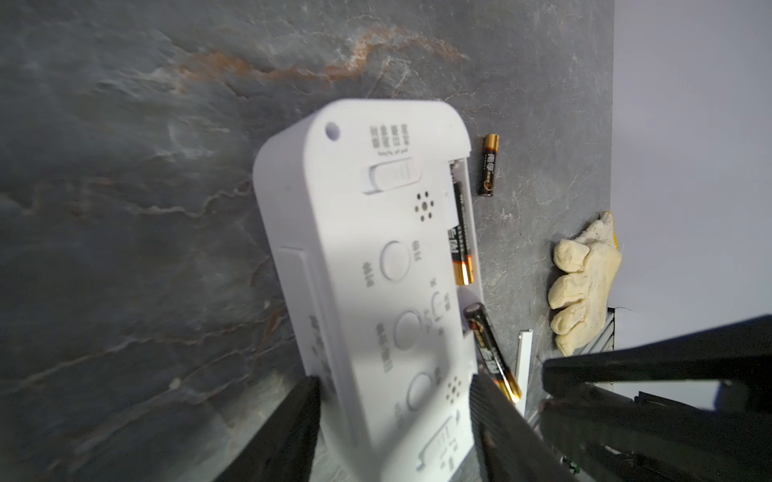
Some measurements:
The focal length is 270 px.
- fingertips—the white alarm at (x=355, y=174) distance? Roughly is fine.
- That's about 7 centimetres.
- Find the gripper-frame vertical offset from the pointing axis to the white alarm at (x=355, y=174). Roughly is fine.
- Shift 7 centimetres up.
